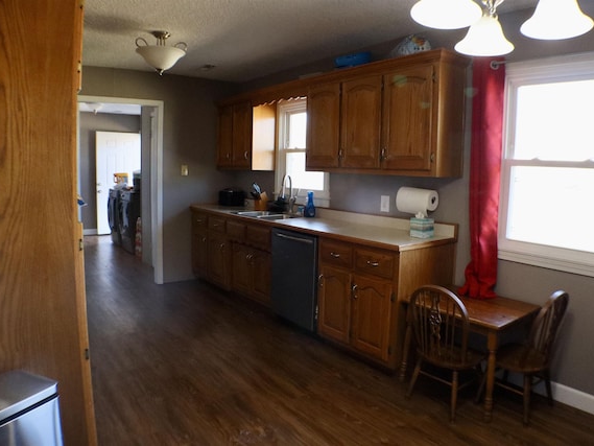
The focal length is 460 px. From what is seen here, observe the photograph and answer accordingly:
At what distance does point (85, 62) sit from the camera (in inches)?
176

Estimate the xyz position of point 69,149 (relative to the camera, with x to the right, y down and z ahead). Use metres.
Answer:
(-0.76, -0.24, 1.55)

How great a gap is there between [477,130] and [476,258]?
2.65ft

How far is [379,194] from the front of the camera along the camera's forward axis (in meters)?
3.63

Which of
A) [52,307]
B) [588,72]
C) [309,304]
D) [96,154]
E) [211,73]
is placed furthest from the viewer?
[96,154]

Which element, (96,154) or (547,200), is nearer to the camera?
(547,200)

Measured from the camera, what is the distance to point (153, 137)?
16.7ft

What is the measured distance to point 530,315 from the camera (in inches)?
104

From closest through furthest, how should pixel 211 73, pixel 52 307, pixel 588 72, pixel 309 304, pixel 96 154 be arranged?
pixel 52 307 → pixel 588 72 → pixel 309 304 → pixel 211 73 → pixel 96 154

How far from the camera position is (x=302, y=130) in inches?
178

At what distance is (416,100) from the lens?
2.94 metres

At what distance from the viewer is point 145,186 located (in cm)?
599

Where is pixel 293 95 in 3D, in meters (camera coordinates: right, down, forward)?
(-0.03, -1.12, 4.04)

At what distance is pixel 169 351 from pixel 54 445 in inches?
74.6

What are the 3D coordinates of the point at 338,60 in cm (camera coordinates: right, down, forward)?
(33, -128, 359)

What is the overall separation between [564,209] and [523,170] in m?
0.33

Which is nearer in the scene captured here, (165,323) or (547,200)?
(547,200)

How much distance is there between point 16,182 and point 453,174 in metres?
2.46

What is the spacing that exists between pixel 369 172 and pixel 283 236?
86 centimetres

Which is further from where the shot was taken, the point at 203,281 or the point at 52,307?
the point at 203,281

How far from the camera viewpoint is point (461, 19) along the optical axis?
1.48 meters

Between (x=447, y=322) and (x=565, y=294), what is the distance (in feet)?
2.04

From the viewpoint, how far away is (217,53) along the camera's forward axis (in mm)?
4085
